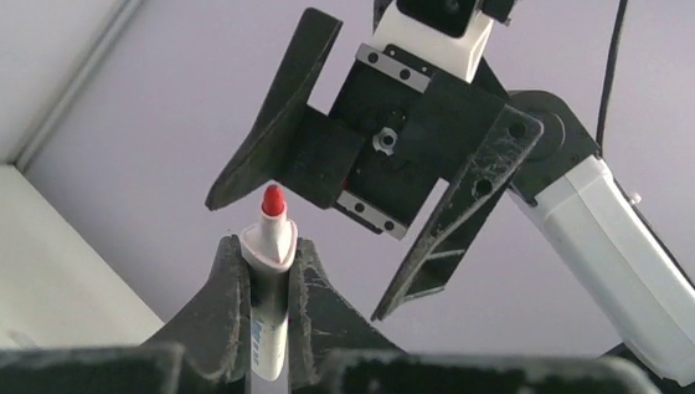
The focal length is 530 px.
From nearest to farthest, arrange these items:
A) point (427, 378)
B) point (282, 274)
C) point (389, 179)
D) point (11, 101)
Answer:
point (427, 378) → point (282, 274) → point (389, 179) → point (11, 101)

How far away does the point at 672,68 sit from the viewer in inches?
28.11

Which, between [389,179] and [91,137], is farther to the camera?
[91,137]

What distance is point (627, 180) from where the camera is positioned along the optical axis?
0.728 m

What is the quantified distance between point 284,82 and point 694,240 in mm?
653

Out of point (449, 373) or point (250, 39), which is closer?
point (449, 373)

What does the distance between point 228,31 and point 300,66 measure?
564 millimetres

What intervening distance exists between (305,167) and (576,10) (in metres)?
0.569

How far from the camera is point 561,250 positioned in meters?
0.400

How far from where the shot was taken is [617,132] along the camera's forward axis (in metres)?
0.726

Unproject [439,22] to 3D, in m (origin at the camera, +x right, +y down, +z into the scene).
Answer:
(0.048, -0.093, 0.291)

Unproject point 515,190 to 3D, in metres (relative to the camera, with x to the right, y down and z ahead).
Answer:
(0.112, -0.004, 0.379)

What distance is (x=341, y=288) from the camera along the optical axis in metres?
0.793

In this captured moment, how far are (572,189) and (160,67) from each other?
2.123ft

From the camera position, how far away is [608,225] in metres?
0.384

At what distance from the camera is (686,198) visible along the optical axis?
720mm

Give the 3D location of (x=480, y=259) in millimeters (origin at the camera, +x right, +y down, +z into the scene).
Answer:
(180, 85, 766)

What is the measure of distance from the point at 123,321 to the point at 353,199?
20.59 inches

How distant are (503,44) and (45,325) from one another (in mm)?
679

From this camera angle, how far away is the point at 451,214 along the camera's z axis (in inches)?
10.02

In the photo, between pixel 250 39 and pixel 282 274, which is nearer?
pixel 282 274

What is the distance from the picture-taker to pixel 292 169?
31.0 centimetres

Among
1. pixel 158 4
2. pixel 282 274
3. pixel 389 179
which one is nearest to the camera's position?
pixel 282 274
